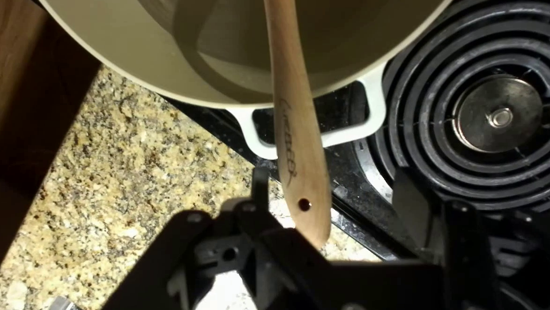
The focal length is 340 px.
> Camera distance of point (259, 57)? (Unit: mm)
252 mm
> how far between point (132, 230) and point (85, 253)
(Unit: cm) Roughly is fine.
9 cm
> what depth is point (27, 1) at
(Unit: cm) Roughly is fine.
121 cm
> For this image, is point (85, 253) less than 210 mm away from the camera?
No
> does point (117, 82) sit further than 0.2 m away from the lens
Yes
